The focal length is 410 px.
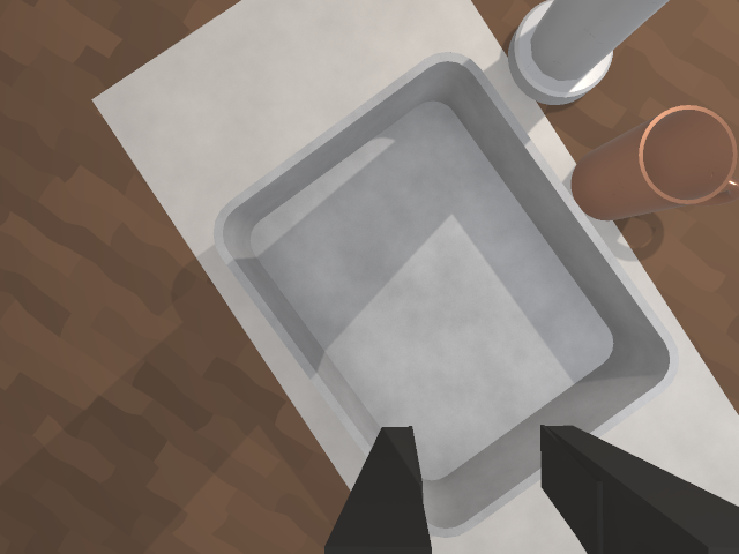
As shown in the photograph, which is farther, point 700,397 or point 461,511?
point 700,397

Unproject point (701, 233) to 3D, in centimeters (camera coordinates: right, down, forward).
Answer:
(31.7, -4.1, 39.0)

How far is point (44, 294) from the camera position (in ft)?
1.280

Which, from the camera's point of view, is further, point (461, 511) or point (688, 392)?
point (688, 392)

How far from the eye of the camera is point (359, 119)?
31.5 cm

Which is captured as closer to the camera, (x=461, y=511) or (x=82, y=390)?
(x=461, y=511)

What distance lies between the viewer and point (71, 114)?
0.388 meters

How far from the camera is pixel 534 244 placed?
386 millimetres

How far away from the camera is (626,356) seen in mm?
366

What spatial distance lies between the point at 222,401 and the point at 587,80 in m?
0.449

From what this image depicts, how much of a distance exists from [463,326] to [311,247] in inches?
6.40

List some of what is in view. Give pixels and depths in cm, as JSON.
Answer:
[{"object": "mug", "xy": [671, 162], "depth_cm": 34.8}, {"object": "bin", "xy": [446, 287], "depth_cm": 38.7}]

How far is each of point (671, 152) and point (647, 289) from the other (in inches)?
4.94

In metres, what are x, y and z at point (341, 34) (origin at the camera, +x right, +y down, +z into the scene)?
(-0.027, -0.230, 0.386)

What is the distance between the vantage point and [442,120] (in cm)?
38.5

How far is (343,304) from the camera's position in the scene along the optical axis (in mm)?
387

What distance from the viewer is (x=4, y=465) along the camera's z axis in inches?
15.46

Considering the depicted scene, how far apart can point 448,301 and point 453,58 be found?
205mm
